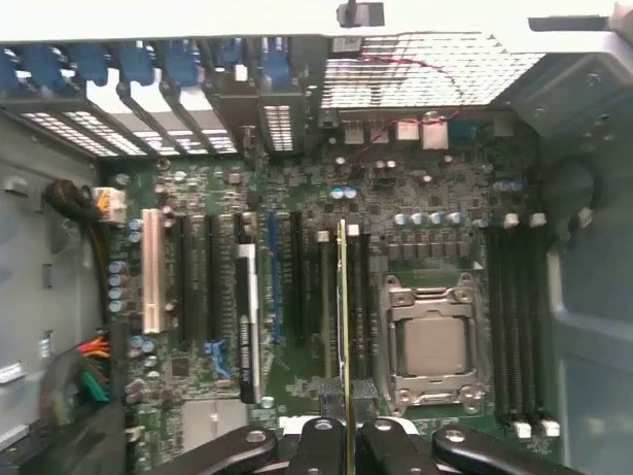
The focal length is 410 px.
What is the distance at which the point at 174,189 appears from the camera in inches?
11.78

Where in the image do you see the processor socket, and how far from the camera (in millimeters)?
(433, 340), 291 millimeters

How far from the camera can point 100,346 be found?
25.9cm

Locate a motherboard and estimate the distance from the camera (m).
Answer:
(302, 185), 0.302 m

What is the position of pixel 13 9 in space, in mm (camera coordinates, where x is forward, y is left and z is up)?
(150, 111, 83)

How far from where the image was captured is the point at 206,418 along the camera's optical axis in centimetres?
27.9

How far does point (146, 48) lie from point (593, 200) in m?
0.265

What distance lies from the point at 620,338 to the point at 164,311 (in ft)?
0.958

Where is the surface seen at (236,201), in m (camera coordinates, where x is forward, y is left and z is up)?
(0.300, 0.059, 0.026)

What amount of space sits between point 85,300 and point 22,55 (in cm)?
16.0

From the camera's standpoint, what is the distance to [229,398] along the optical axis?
0.288m

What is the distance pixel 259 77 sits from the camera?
0.192 m

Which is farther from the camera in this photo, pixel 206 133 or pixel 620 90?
pixel 206 133

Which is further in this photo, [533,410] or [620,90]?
[533,410]

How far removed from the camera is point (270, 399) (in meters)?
0.291

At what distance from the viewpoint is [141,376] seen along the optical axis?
289 mm

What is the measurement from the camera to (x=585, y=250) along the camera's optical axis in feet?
0.882

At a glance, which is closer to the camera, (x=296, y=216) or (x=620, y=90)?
(x=620, y=90)

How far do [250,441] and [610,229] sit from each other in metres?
0.249
